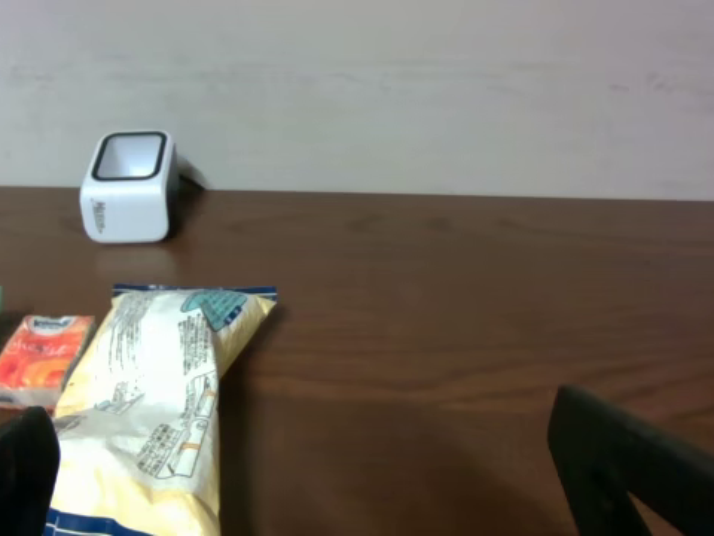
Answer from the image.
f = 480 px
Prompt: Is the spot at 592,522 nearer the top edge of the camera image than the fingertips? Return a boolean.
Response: False.

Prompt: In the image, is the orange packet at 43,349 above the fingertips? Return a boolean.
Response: True.

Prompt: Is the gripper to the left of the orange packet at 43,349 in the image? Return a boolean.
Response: False

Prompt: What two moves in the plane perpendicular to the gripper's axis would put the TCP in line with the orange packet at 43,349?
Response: Left by 0.167 m, then down by 0.113 m.

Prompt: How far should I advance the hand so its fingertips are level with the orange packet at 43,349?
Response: 0.196 m.

